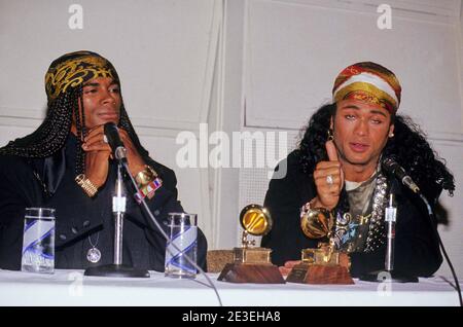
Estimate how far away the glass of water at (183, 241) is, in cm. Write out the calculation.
Endpoints: (181, 212), (181, 278)
Physical size ≈ 20.3 cm
Size in the image = 278 - 212 = 66 px
Focal length ≈ 730 px
Depth = focal length · physical size / size in the image = 730 · 20.3 / 66 = 224.5 cm
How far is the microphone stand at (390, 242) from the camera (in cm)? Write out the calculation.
Endpoints: (393, 193), (363, 280)
Physical size ≈ 30.4 cm
Size in the image = √((393 - 363)² + (280 - 193)²) = 92 px
Depth = focal length · physical size / size in the image = 730 · 30.4 / 92 = 241.2 cm
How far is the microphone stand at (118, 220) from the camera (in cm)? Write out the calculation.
Endpoints: (120, 163), (86, 275)
Physical size ≈ 34.5 cm
Size in the image = √((120 - 86)² + (275 - 163)²) = 117 px
Depth = focal length · physical size / size in the image = 730 · 34.5 / 117 = 215.3 cm
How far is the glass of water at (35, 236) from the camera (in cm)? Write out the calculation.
Endpoints: (40, 207), (37, 273)
Physical size ≈ 19.6 cm
Size in the image = √((40 - 37)² + (273 - 207)²) = 66 px
Depth = focal length · physical size / size in the image = 730 · 19.6 / 66 = 216.8 cm
